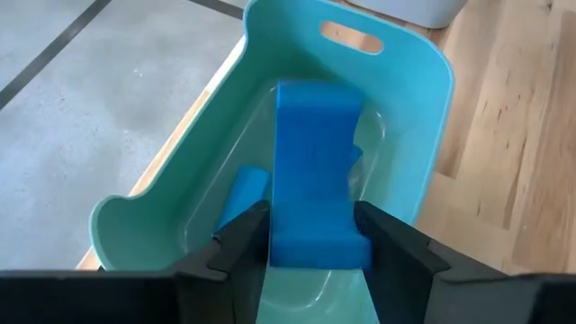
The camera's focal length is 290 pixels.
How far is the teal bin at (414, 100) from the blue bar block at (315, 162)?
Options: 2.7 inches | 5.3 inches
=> 5.3 inches
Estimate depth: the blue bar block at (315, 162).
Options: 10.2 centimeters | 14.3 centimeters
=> 10.2 centimeters
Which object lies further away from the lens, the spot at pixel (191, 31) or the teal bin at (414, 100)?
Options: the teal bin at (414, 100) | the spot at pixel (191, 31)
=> the spot at pixel (191, 31)
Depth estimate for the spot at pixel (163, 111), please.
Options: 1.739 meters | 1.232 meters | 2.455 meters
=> 1.232 meters
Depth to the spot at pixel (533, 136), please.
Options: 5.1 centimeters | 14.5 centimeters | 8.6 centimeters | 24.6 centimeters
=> 24.6 centimeters
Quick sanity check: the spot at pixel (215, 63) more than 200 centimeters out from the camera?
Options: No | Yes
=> No
